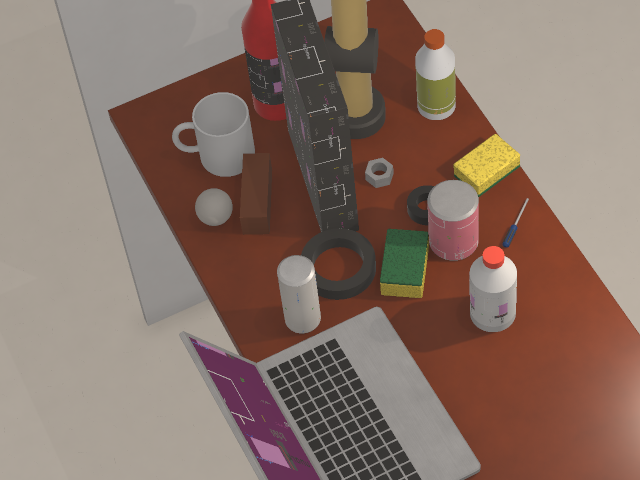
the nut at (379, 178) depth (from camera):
9.2ft
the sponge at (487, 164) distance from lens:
9.2ft
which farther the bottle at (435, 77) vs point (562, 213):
point (562, 213)
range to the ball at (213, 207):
9.1ft
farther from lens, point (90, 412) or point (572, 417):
point (90, 412)
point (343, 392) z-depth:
8.6ft
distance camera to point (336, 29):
8.9ft
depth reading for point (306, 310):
8.6ft
